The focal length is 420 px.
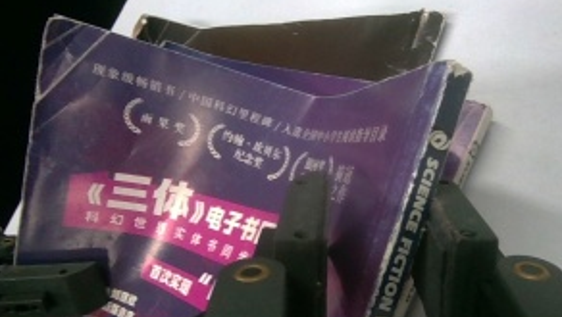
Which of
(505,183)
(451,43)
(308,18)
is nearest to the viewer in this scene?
(505,183)

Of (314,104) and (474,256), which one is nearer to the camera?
(474,256)

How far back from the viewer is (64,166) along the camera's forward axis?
0.174 m

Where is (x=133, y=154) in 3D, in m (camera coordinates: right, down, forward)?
(-0.058, -0.001, 0.175)

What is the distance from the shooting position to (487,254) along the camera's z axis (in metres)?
0.067

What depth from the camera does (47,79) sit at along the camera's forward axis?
0.166m

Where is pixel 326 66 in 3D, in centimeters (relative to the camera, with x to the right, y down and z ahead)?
(2.0, -3.9, 17.9)

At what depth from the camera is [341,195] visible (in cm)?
11.6

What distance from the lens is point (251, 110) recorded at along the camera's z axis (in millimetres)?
167

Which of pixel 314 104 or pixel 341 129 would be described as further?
pixel 314 104

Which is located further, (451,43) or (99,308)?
(99,308)

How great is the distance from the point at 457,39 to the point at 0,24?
1106mm

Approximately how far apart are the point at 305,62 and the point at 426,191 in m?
0.122

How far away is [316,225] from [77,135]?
0.126 meters

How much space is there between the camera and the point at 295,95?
0.163 metres

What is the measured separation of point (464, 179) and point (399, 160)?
47 mm

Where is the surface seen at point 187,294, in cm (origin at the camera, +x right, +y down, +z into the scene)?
(-3.7, 5.5, 17.0)

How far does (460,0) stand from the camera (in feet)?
0.498

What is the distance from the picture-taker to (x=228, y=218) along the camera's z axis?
16.7cm

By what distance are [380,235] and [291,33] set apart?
0.470 feet

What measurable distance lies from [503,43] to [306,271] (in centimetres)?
10.9

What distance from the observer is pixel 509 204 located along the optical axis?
0.373 feet

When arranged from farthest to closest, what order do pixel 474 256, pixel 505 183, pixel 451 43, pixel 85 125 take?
pixel 85 125
pixel 451 43
pixel 505 183
pixel 474 256
